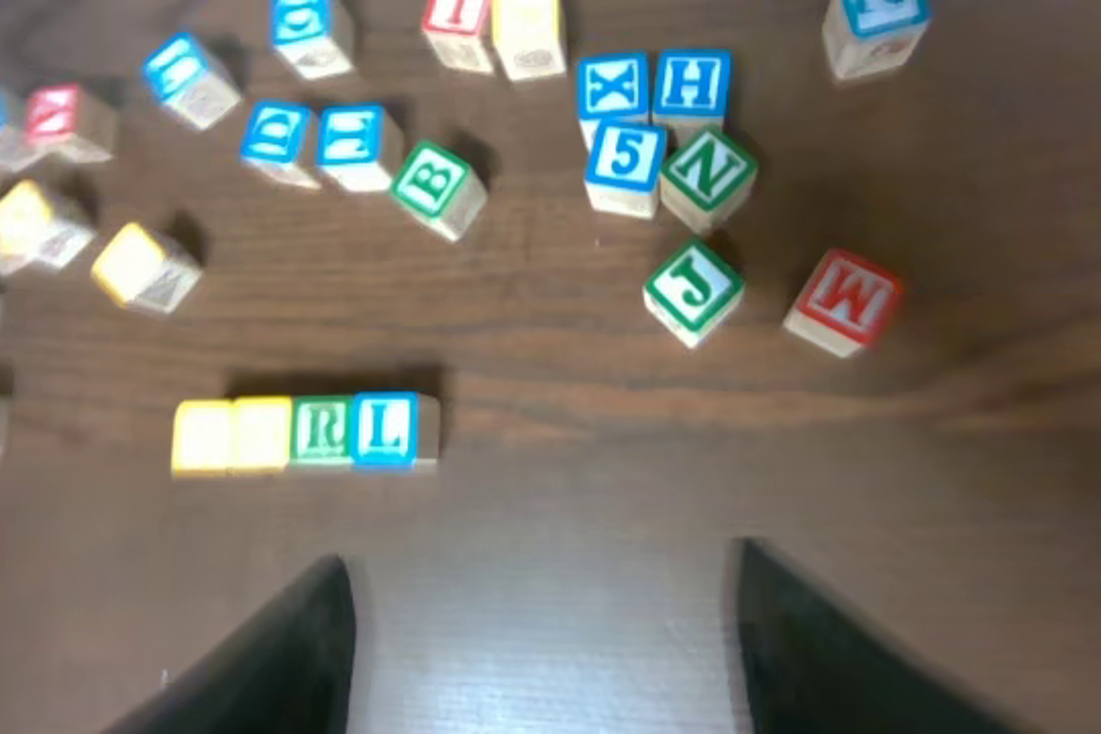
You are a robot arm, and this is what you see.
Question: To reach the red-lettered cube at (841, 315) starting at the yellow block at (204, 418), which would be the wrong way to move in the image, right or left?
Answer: Left

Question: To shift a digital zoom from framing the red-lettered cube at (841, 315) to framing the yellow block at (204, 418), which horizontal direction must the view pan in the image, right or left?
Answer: Left

